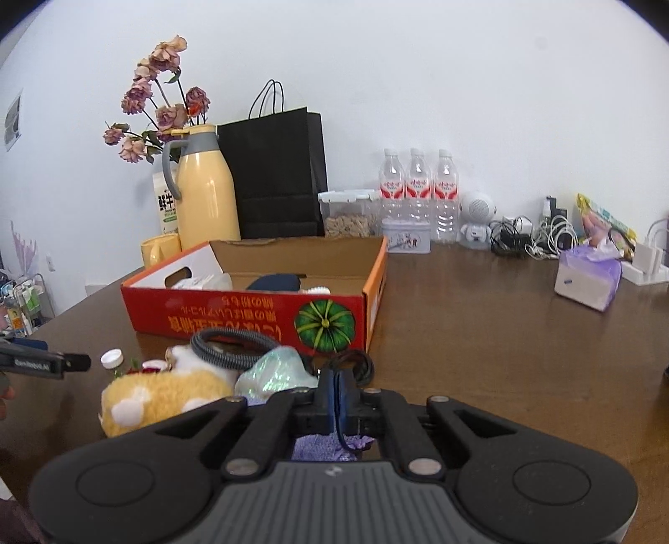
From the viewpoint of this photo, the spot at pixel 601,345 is 10.8 inches away.
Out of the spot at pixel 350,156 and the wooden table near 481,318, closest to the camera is the wooden table near 481,318.
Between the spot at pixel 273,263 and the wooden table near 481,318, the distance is 13.7 inches.
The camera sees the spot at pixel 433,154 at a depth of 26.0 inches.
